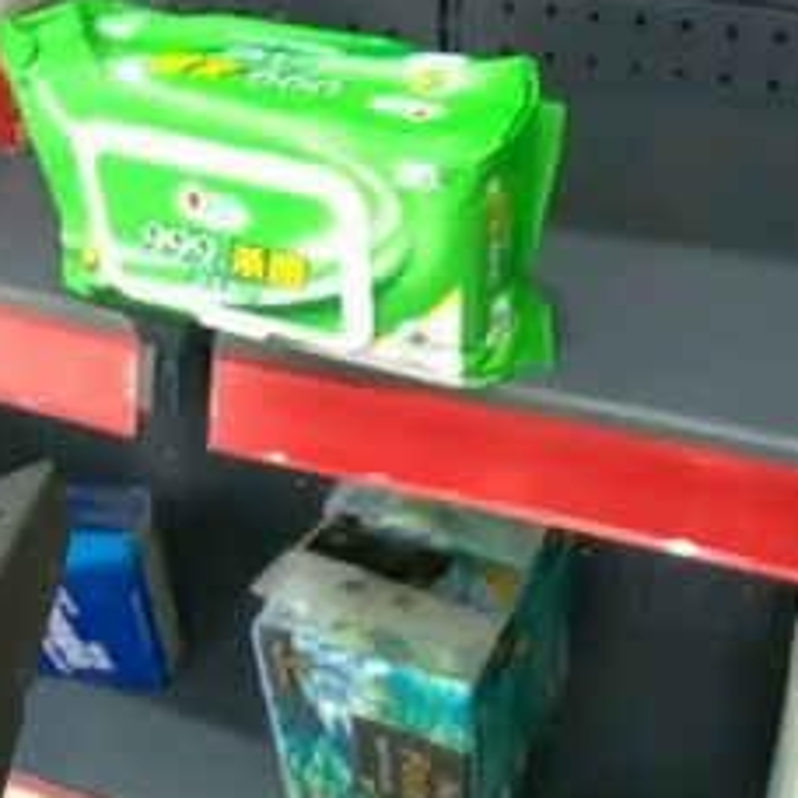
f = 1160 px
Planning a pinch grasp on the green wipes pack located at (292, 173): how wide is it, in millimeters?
~112 mm
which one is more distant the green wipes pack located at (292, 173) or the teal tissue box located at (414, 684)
The teal tissue box
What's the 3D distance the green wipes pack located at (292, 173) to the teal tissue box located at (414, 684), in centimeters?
~30 cm
